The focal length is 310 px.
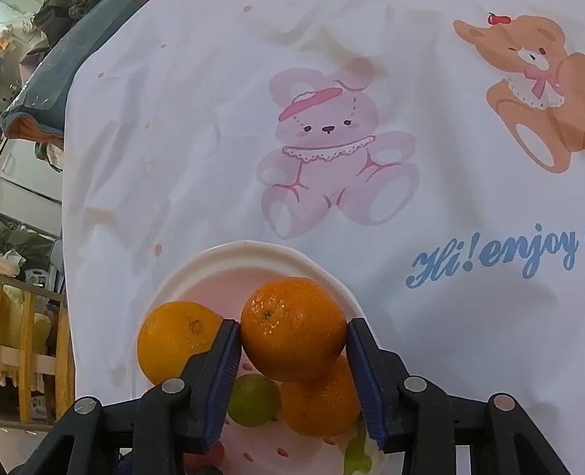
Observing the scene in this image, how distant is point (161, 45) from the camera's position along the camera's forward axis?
392 mm

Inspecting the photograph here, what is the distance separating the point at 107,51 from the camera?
361 mm

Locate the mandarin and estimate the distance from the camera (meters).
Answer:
(319, 409), 0.119 meters

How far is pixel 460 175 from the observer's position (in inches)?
5.34

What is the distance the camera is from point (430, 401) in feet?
0.214

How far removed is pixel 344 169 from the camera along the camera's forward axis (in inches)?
7.39

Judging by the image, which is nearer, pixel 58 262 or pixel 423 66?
pixel 423 66

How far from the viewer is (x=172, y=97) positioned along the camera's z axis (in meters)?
0.318

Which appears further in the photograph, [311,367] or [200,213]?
[200,213]

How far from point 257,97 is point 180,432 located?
0.250 meters

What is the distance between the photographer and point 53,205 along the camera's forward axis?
1.853 m

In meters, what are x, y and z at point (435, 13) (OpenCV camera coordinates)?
(0.109, -0.174, 0.170)

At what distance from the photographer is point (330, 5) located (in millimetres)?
240

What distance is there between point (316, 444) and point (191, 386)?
10.8cm

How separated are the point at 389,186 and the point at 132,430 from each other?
0.164 m

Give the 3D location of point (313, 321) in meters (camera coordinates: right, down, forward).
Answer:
(0.007, 0.030, 0.106)

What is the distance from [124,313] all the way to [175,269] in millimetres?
80

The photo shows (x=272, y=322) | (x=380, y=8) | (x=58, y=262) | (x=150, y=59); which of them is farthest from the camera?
(x=58, y=262)
